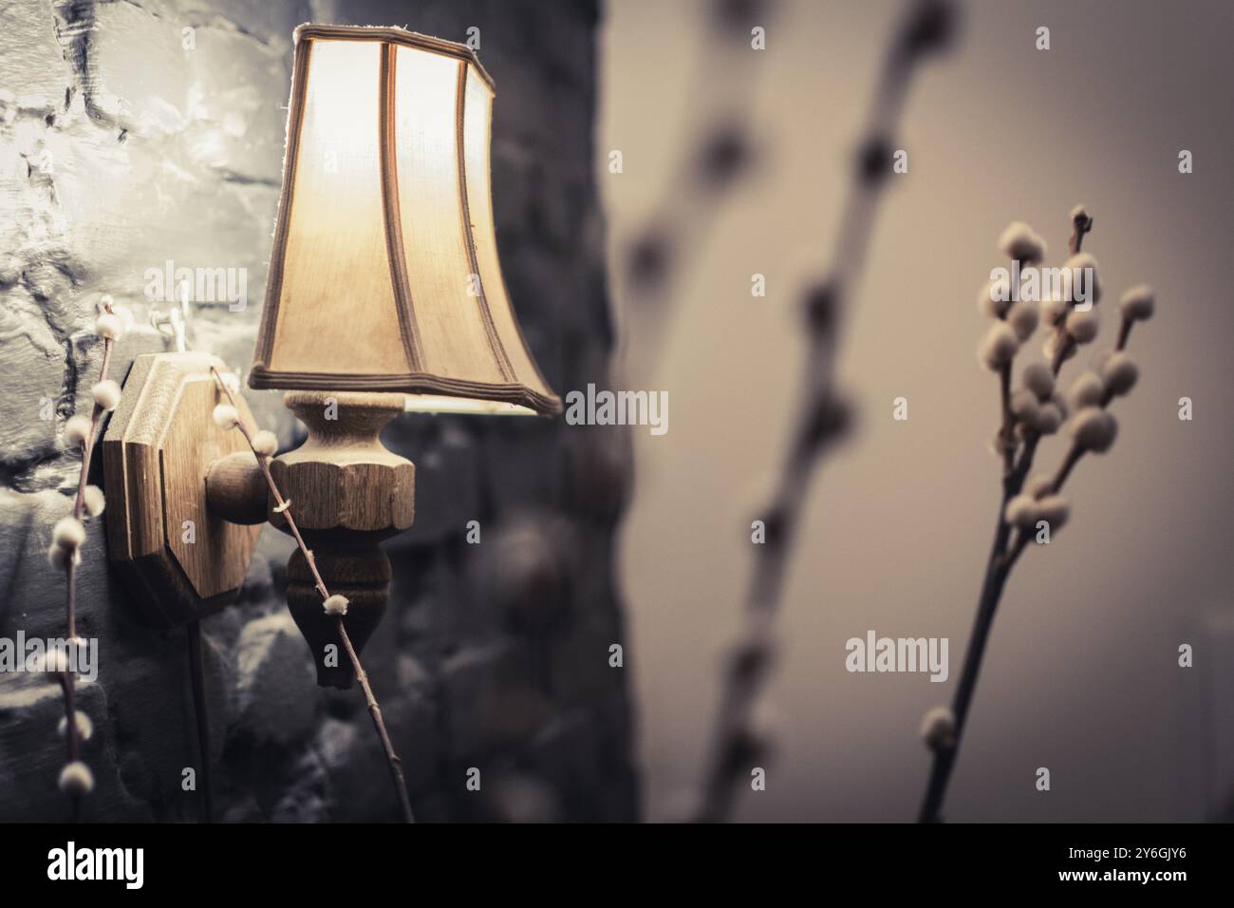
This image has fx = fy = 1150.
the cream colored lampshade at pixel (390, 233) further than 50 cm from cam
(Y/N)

N.

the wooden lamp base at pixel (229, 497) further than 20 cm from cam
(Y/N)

Y.

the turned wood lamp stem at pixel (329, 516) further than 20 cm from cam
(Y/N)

Y.

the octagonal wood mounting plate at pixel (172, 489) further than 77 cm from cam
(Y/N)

N.

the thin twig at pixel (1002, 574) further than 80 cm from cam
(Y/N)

N.

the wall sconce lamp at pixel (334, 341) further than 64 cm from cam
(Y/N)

N.

